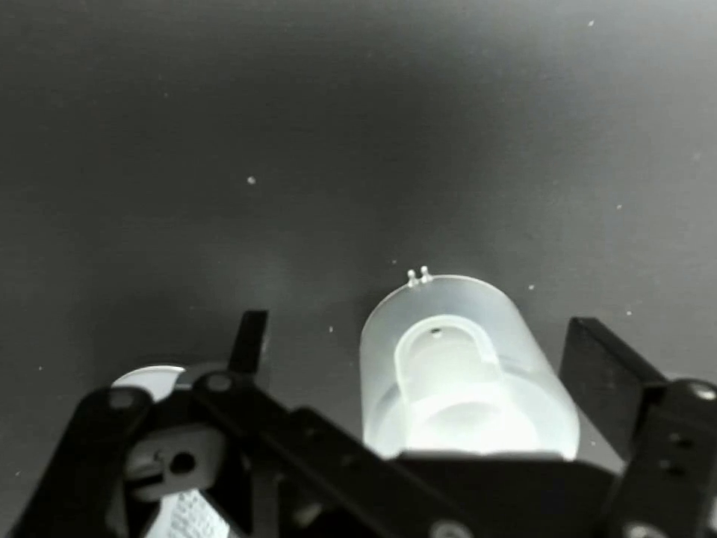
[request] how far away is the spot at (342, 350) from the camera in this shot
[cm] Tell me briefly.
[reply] 20.1 cm, roughly.
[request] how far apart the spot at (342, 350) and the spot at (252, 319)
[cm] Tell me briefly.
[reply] About 6.2 cm.
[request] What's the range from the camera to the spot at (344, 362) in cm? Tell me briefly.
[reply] Close to 20.3 cm.
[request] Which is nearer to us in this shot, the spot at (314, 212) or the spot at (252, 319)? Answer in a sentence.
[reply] The nearer one is the spot at (252, 319).
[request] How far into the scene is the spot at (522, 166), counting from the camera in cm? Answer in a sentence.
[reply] The camera is 17.7 cm from the spot at (522, 166).
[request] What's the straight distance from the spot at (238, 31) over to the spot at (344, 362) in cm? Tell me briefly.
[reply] ~11.8 cm
